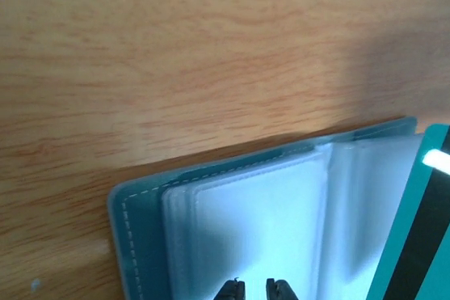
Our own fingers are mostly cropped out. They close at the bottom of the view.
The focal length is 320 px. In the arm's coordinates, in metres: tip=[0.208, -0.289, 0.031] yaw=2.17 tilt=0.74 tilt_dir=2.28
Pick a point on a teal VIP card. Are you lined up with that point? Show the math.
Teal VIP card: at (446, 270)
Where the gripper would land if lowered straight down: (230, 276)
Error right in the picture ≈ 0.074 m
Error up in the picture ≈ -0.011 m
Picture right, in the arm's axes = (cos(yaw), sin(yaw)) = (cos(2.17), sin(2.17)) = (-0.564, 0.826)
Picture up, in the arm's axes = (-sin(yaw), cos(yaw)) = (-0.826, -0.564)
Move = error right * picture right + error up * picture up = 0.074 * (-0.564, 0.826) + (-0.011) * (-0.826, -0.564) = (-0.033, 0.067) m
Goal = tip + move = (0.208, -0.289) + (-0.033, 0.067) = (0.175, -0.222) m
Length of the move = sqrt((-0.033)^2 + 0.067^2) = 0.075 m
Lined up (within 0.02 m)? 0.075 >= 0.02, so no
